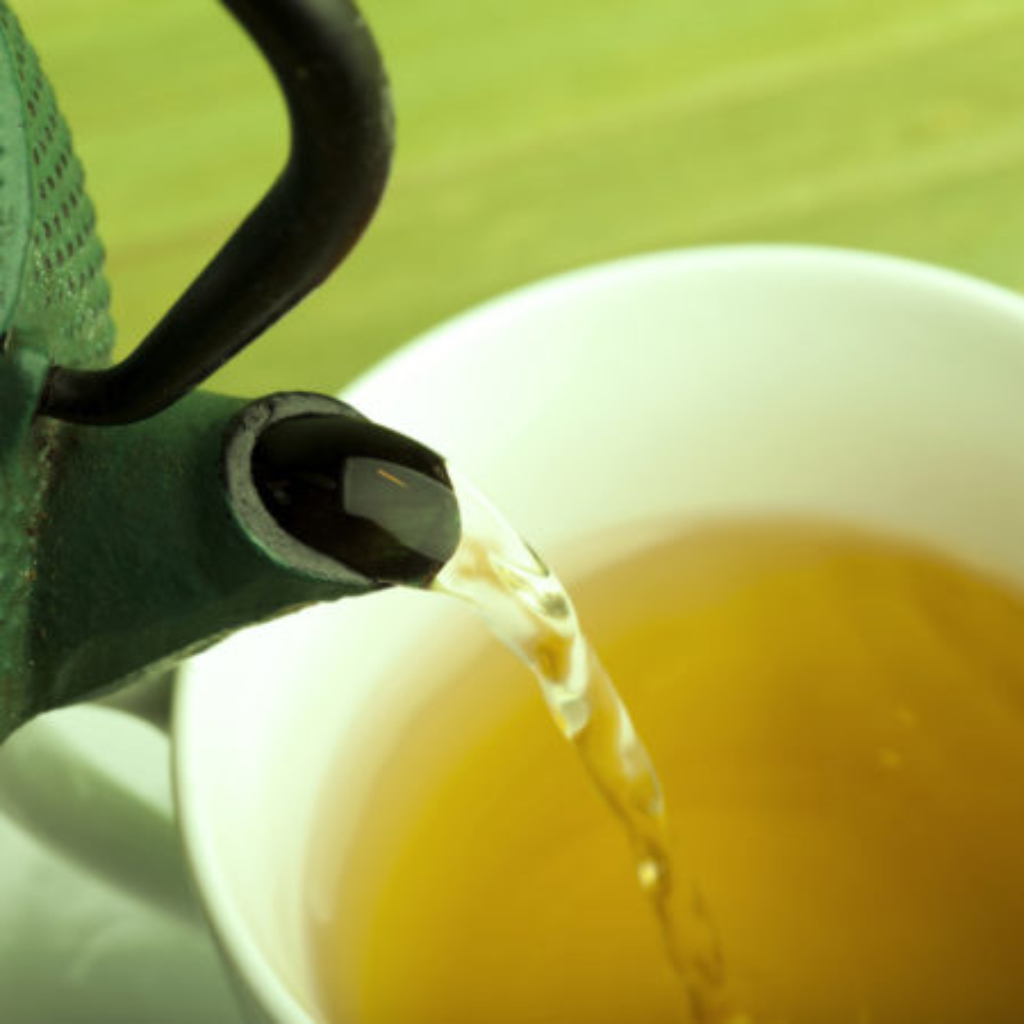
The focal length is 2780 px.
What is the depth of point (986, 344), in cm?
24.2
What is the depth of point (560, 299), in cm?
23.9
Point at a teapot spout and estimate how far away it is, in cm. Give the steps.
Pixel: (210, 533)
Edge pixels: (32, 606), (428, 451)
Size in the image = √((428 - 32)² + (606 - 451)²) = 425 px
Physical size ≈ 2.8 cm
Distance from the camera = focal length · physical size / size in the image = 2780 · 2.8 / 425 = 18.3 cm
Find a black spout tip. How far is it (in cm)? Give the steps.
Pixel: (337, 492)
Edge pixels: (226, 433), (453, 551)
Size in the image = √((453 - 226)² + (551 - 433)²) = 256 px
Physical size ≈ 1.7 cm
Distance from the camera = focal length · physical size / size in the image = 2780 · 1.7 / 256 = 18.5 cm
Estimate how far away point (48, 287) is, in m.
0.177
